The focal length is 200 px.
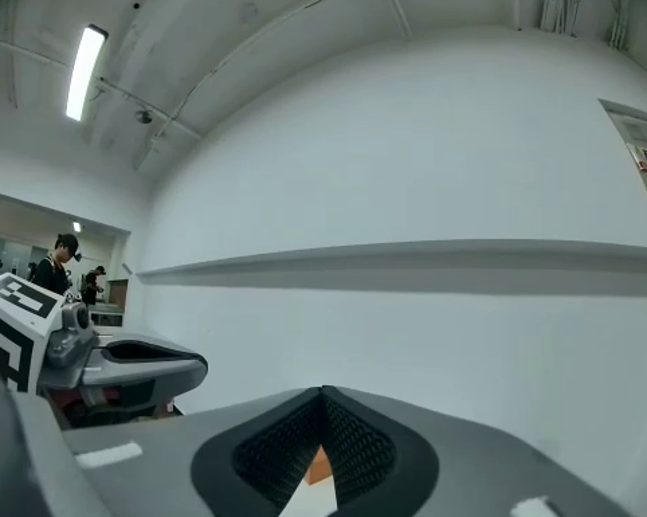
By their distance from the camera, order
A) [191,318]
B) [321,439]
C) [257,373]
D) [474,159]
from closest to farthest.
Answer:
[321,439] < [474,159] < [257,373] < [191,318]

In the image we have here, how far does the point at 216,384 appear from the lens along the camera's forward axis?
3.855 feet

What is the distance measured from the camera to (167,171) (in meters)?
2.805

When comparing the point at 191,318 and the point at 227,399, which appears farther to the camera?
the point at 191,318

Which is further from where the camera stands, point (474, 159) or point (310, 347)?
point (310, 347)

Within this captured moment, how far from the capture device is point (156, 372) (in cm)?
11.3

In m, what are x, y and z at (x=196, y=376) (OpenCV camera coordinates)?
(-0.112, 0.099, 0.140)

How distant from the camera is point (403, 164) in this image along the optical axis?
72.5 cm

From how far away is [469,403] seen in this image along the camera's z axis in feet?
1.659

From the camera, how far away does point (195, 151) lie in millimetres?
2167

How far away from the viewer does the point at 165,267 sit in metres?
1.722

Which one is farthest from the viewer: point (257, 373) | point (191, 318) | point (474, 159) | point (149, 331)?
point (149, 331)

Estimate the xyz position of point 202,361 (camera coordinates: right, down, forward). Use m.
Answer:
(-0.114, 0.092, 0.156)

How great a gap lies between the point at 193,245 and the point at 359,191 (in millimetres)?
1328

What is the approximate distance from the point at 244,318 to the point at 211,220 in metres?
0.755

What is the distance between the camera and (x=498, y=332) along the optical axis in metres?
0.535

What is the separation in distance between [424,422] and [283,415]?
0.055 metres

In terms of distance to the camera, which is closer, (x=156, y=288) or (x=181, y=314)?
(x=181, y=314)

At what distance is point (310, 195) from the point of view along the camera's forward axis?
0.917 metres

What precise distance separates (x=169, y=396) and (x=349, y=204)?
78.3 centimetres

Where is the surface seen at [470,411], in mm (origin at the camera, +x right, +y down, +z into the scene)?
(526, 522, 492)

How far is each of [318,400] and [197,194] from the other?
205.9 centimetres

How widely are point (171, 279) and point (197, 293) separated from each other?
733 millimetres
